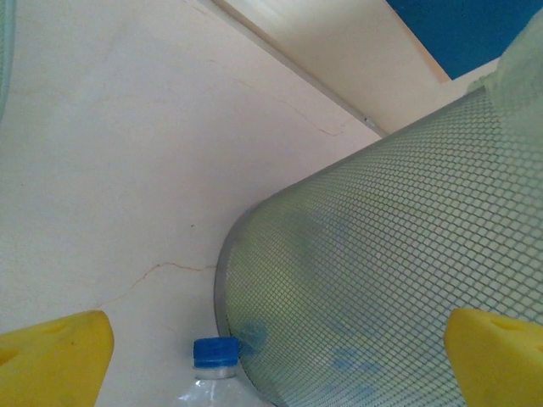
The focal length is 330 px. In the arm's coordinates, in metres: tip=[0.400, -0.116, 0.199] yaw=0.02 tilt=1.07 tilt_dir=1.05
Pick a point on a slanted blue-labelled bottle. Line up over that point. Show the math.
Slanted blue-labelled bottle: at (217, 387)
Where the gripper would land: (89, 337)
Error right in the image ≈ 0.102 m
Error up in the image ≈ -0.037 m
Image right, in the arm's axes = (cos(yaw), sin(yaw)) = (cos(0.02), sin(0.02)) = (1.000, 0.020)
Image up, in the arm's axes = (-sin(yaw), cos(yaw)) = (-0.020, 1.000)
Move = error right * image right + error up * image up = 0.102 * (1.000, 0.020) + (-0.037) * (-0.020, 1.000) = (0.103, -0.035) m
Target = tip + move = (0.400, -0.116) + (0.103, -0.035) = (0.503, -0.151) m
Length of the move = sqrt(0.103^2 + (-0.035)^2) = 0.109 m
Lined up to begin with (within 0.02 m)? 0.109 >= 0.02, so no
